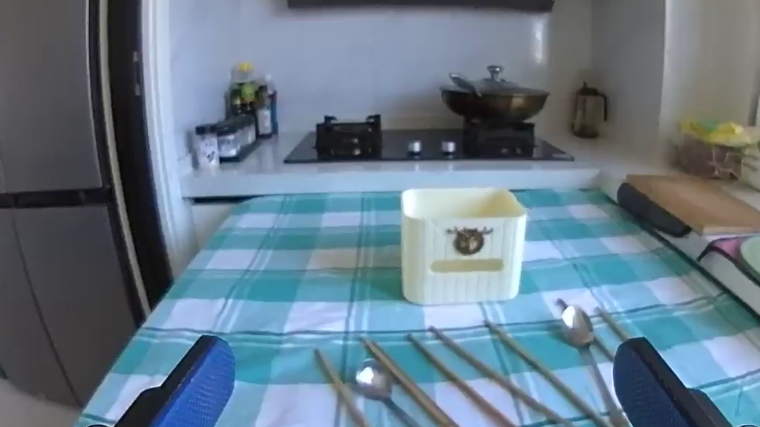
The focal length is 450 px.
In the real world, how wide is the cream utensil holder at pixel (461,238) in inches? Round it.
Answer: 6 inches.
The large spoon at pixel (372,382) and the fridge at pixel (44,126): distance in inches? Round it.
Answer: 42 inches.
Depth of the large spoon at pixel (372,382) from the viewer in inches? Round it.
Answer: 17 inches.
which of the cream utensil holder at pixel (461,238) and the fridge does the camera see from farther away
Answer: The fridge.
